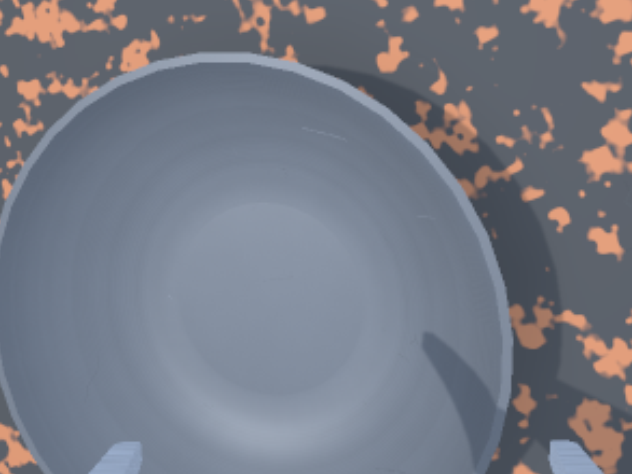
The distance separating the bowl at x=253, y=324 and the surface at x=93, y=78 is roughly 4.5 in.
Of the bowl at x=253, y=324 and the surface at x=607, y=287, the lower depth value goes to the surface at x=607, y=287.
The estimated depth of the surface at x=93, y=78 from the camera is 11.3 in.
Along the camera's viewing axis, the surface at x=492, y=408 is 8.9 in out.
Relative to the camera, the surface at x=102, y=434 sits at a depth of 11.4 in.
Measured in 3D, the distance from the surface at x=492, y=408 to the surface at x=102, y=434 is 5.9 in.
